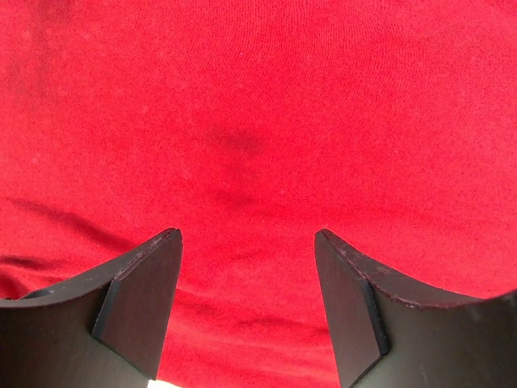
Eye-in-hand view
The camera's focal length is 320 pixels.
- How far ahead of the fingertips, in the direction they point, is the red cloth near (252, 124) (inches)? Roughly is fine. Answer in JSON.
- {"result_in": 3}
